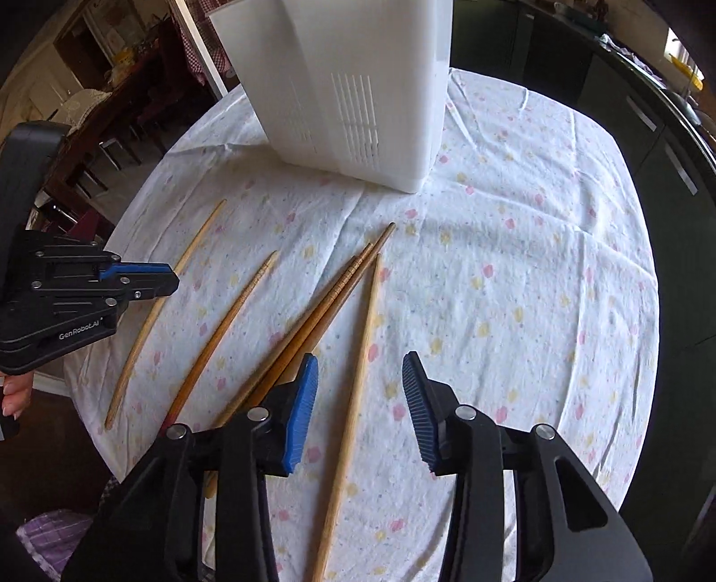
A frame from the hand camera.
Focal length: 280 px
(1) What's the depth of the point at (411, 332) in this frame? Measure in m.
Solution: approx. 0.16 m
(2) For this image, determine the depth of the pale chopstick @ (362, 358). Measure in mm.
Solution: approx. 155 mm
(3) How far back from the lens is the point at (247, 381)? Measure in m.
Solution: approx. 0.16 m
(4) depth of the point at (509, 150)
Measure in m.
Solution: approx. 0.20 m
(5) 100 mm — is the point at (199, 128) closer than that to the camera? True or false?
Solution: false
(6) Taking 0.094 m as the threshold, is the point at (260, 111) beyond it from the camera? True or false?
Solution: true
